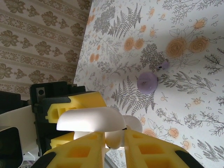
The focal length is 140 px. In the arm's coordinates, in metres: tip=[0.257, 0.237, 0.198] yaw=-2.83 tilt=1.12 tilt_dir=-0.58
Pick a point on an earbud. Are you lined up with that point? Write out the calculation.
Earbud: pixel (113, 138)
Going straight down, the gripper lands at: (114, 136)
Offset right in the picture ≈ -0.001 m
Offset up in the picture ≈ -0.002 m
Picture right, in the arm's axes = (cos(yaw), sin(yaw)) = (cos(-2.83), sin(-2.83)) = (-0.952, -0.307)
Picture up, in the arm's axes = (-sin(yaw), cos(yaw)) = (0.307, -0.952)
Move = offset right × picture right + offset up × picture up = -0.001 × (-0.952, -0.307) + (-0.002) × (0.307, -0.952) = (0.000, 0.002) m
New position = tip + move = (0.257, 0.237) + (0.000, 0.002) = (0.257, 0.239) m
Length of the move = √(0.000² + 0.002²) = 0.002 m
Lined up (within 0.02 m)? 0.002 < 0.02, so yes
